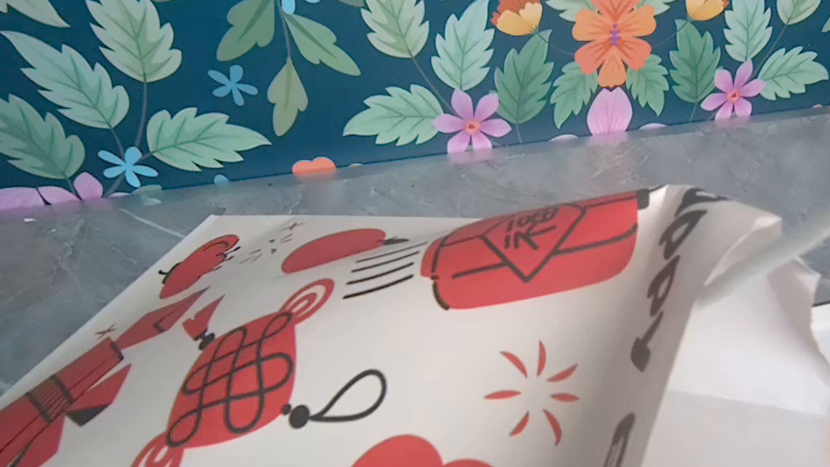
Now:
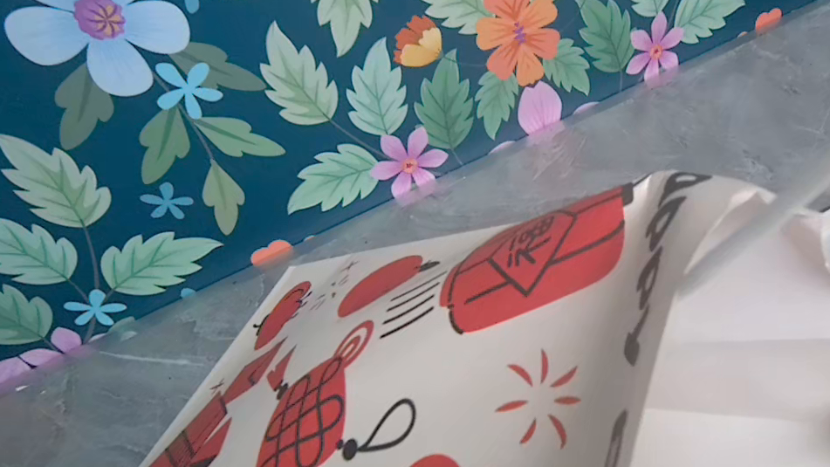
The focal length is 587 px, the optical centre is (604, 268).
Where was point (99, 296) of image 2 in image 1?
[135, 154]
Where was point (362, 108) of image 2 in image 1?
[446, 57]
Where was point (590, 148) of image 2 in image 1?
[651, 165]
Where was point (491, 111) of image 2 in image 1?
[565, 100]
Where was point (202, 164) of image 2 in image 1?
[277, 59]
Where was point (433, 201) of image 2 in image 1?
[487, 167]
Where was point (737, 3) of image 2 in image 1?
[821, 75]
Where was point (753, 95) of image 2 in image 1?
[819, 164]
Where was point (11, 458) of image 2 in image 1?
[3, 285]
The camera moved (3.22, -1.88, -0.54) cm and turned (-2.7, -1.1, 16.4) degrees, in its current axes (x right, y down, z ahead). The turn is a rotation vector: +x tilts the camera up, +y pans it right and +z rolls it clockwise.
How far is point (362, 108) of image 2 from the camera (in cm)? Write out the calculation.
Match in image 1: (446, 57)
Lens distortion: small, but non-square pixels can throw off triangulation
Depth by eye ≈ 45.6 cm
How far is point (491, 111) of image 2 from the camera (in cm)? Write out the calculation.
Match in image 1: (565, 100)
Lens distortion: small, but non-square pixels can throw off triangulation
Depth by eye ≈ 50.6 cm
